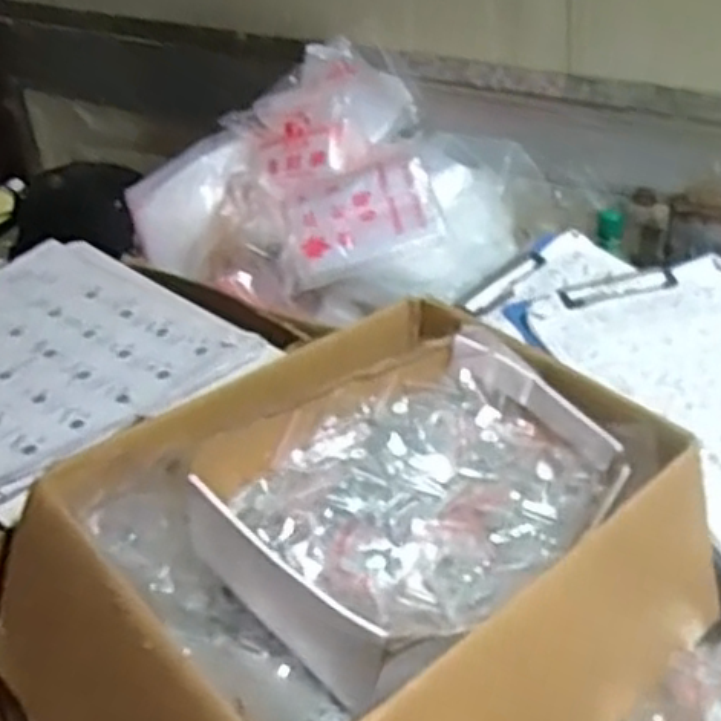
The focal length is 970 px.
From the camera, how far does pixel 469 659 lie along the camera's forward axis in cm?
45.8

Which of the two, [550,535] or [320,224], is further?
[320,224]

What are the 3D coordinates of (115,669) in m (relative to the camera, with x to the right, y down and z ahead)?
(-0.119, 0.150, 0.487)

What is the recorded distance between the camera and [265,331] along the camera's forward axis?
0.726m

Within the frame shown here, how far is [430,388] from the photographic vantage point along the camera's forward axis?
26.66 inches

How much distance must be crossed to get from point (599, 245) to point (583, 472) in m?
0.332

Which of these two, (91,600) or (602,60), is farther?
(602,60)

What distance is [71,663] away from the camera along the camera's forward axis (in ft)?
1.704

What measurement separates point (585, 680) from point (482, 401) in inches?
7.83

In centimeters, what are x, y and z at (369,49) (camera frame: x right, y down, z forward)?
(0.9, -32.1, 98.1)

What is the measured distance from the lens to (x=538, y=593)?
0.486 m

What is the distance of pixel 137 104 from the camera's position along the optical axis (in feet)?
4.415

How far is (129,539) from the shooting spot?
565mm

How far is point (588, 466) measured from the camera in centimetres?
61.0

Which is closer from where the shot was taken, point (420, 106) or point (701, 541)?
point (701, 541)

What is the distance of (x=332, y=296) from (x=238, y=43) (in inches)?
24.77

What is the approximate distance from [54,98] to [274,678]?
1054 mm

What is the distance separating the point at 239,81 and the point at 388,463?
0.879 meters

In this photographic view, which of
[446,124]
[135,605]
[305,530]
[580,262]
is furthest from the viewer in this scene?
[446,124]

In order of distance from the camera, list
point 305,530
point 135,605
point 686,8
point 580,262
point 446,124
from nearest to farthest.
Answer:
point 135,605, point 305,530, point 686,8, point 580,262, point 446,124

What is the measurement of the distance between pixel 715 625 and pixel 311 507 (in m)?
0.263

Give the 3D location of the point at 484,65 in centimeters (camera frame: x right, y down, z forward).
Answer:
(11.7, -27.8, 89.3)

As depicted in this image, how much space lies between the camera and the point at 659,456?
58.1cm
